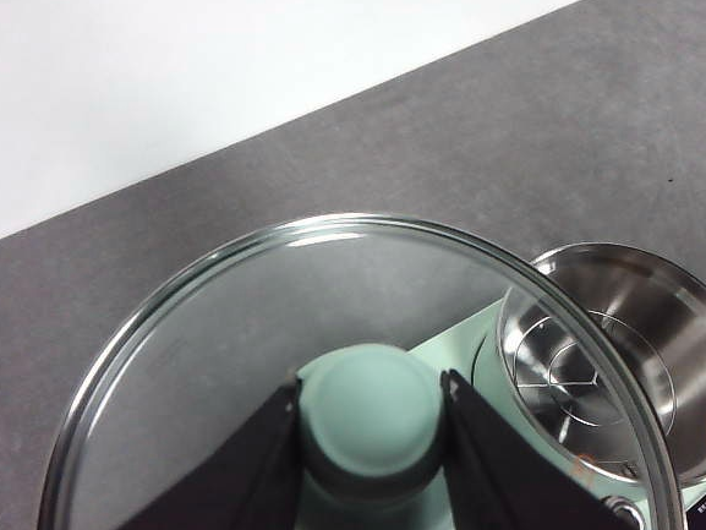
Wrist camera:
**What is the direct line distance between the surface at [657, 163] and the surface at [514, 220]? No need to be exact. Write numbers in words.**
Nineteen centimetres.

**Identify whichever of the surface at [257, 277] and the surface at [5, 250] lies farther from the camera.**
The surface at [5, 250].

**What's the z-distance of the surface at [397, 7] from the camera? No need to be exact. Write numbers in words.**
Fifty-nine centimetres.

